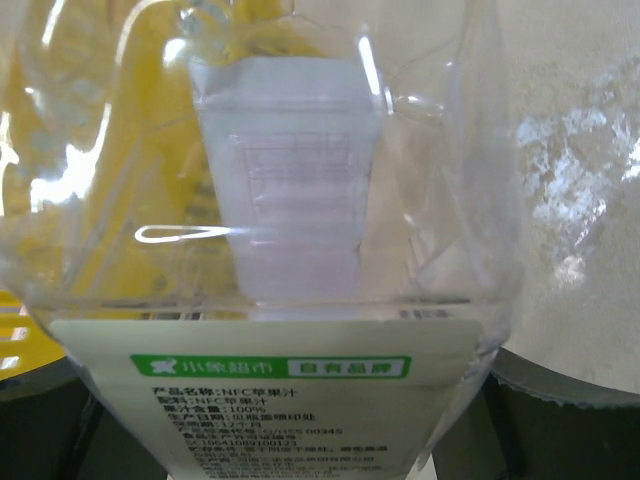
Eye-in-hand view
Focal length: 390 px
distance from camera to the surface at x=562, y=245 ... 222 millimeters
the surface at x=531, y=30 depth (from camera) ... 250 millimeters
camera distance the surface at x=608, y=98 minus the surface at x=120, y=444 ... 128 millimeters
viewer distance to the surface at x=625, y=91 ... 213 millimeters
the surface at x=531, y=30 to the surface at x=608, y=98 dist ... 70 millimeters
the surface at x=537, y=331 z distance from camera ... 224 millimeters
distance between the surface at x=625, y=91 and the surface at x=524, y=345 ... 153 millimeters
the surface at x=524, y=345 z-depth ... 227 millimeters
